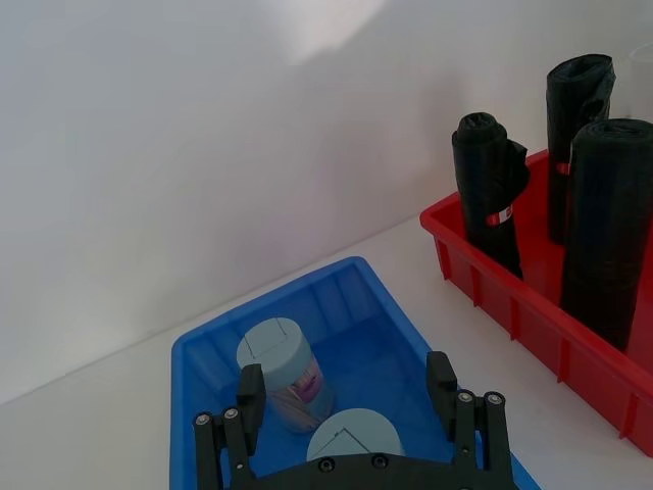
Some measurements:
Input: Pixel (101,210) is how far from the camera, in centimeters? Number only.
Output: 37.1
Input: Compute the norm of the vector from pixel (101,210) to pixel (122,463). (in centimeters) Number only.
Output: 22.0
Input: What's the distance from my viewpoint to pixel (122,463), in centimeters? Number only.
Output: 32.8
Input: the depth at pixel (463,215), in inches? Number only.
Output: 12.5
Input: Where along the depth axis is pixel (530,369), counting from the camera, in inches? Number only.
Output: 11.5
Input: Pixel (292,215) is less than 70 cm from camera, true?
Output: yes
